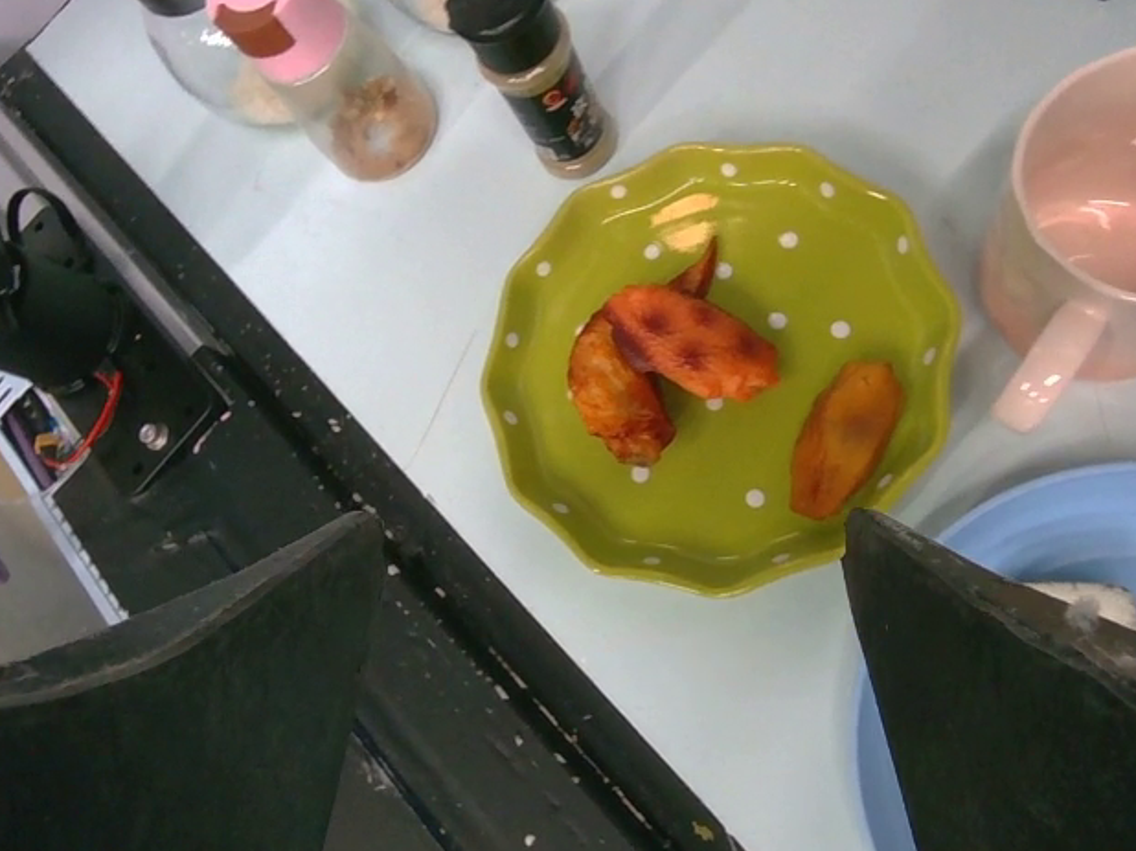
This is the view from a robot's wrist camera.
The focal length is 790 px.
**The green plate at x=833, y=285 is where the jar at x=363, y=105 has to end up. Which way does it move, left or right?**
Right.

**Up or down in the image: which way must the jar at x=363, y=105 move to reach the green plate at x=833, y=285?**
Down.

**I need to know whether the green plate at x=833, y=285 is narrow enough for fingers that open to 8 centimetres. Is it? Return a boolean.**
False

